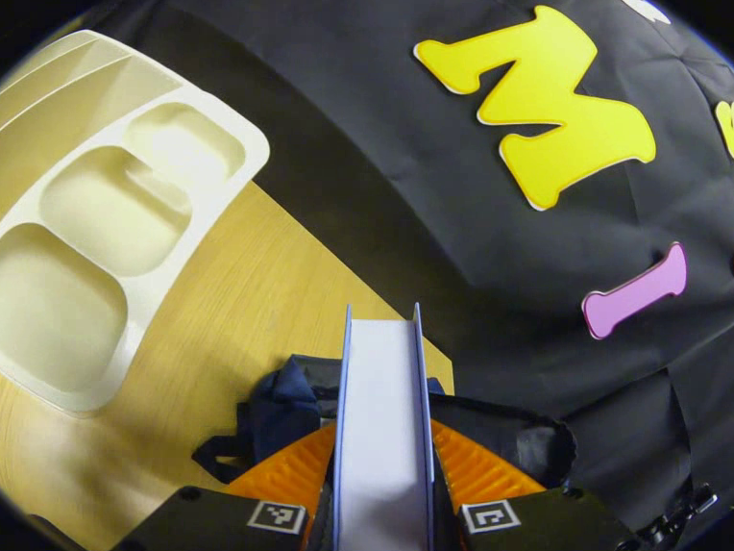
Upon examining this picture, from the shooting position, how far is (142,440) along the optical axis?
6.78 inches

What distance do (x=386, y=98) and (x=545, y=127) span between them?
230mm

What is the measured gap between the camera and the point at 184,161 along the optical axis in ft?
0.562

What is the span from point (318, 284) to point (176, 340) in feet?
0.855

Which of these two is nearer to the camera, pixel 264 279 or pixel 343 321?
pixel 264 279

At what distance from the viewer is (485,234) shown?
1.470 feet

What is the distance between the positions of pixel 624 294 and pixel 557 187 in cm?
27.7

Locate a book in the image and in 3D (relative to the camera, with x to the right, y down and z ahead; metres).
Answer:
(383,469), at (0.005, 0.080, 0.090)

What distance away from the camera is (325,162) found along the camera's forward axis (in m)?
0.421

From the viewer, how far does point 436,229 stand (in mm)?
459

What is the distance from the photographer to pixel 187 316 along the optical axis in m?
0.282

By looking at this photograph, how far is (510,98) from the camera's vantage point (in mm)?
324

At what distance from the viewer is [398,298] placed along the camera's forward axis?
23.34 inches

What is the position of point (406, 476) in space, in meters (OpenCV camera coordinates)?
(0.014, 0.082, 0.087)

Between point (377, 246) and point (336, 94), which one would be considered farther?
point (377, 246)

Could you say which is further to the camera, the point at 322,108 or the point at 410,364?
the point at 322,108

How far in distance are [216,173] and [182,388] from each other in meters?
0.221

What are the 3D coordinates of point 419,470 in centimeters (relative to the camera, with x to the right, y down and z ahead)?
(1.8, 8.0, 8.8)
